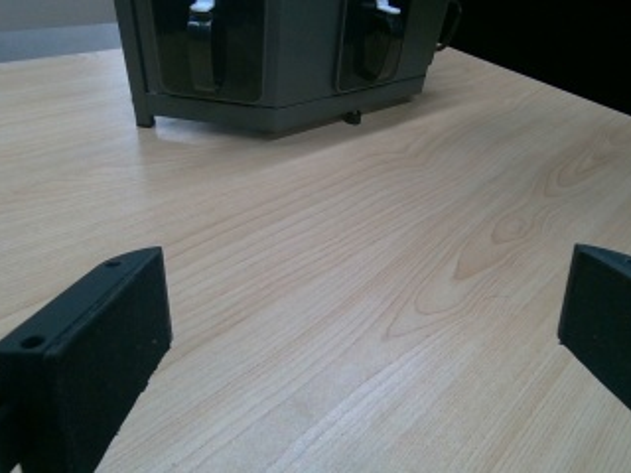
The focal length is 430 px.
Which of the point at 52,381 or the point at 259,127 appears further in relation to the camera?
the point at 259,127

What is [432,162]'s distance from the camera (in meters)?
0.38

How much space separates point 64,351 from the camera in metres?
0.06

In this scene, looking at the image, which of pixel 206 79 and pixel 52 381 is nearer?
pixel 52 381

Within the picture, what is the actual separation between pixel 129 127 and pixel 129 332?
0.33 m

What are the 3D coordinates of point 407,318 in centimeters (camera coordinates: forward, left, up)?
(23.3, -5.0, -4.5)

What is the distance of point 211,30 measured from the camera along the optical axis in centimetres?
28.5

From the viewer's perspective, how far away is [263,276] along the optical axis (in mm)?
244

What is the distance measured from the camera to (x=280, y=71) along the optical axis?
12.71 inches

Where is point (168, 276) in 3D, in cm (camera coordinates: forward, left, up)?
(23.4, 8.0, -2.2)

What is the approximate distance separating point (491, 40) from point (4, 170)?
2.721 ft

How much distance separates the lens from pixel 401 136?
0.41 m

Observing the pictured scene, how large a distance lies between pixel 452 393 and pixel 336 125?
0.28 meters

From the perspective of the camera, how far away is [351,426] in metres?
0.18

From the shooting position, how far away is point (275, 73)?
321mm

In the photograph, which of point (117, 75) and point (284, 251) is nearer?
point (284, 251)

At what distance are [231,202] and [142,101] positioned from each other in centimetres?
12.8

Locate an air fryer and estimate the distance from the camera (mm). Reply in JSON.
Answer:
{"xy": [280, 60], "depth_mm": 317}
